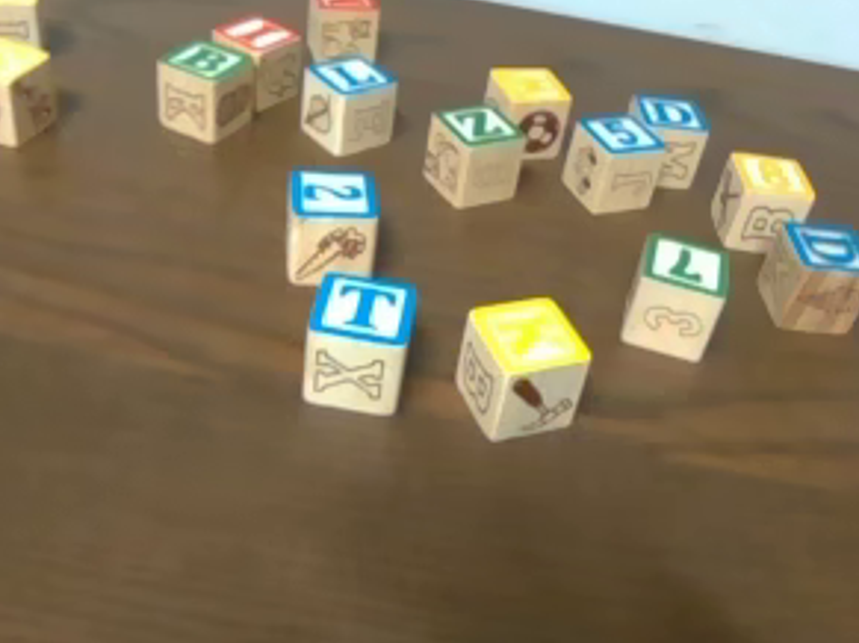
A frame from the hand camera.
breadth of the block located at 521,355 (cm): 4.3
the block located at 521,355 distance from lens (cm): 28.4
